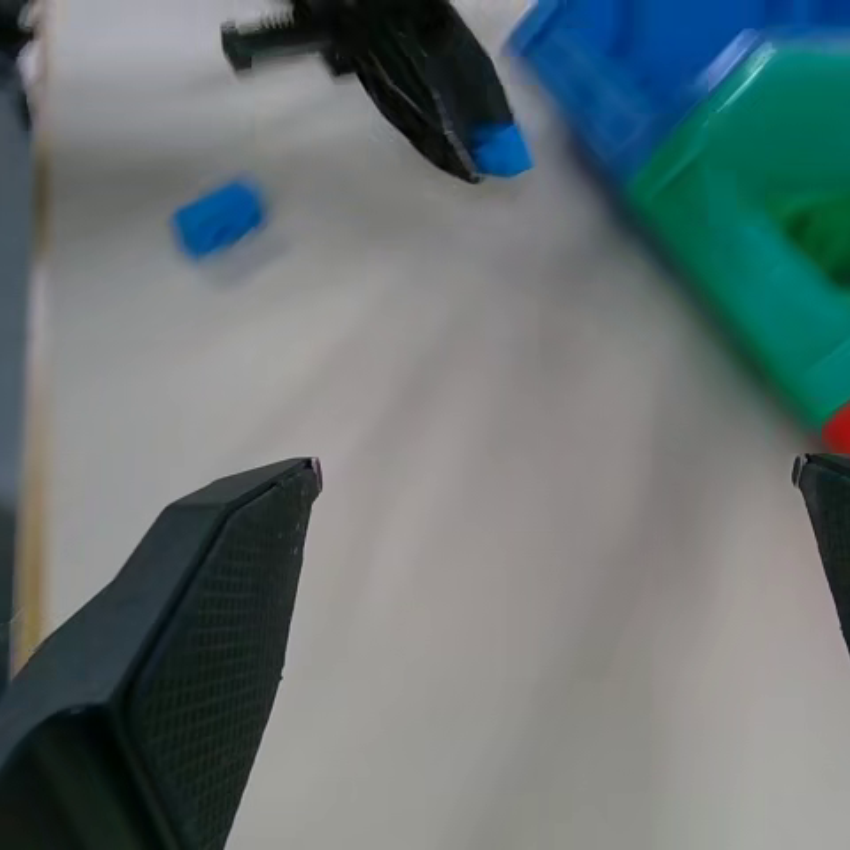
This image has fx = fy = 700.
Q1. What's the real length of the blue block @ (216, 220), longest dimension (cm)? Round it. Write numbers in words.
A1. Three centimetres

